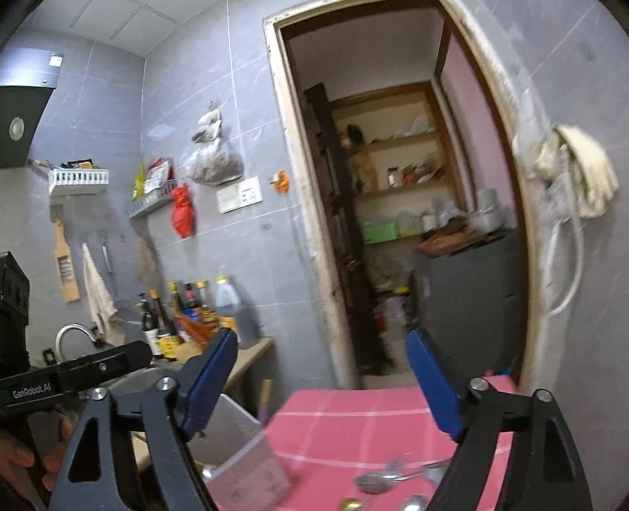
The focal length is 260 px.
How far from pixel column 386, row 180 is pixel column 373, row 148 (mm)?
279 millimetres
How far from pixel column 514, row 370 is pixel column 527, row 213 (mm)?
639 millimetres
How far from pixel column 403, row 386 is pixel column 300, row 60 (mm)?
2534 millimetres
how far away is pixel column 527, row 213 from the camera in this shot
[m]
0.582 metres
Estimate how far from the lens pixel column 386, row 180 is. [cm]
195.2 centimetres
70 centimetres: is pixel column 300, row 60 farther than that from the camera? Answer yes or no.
yes
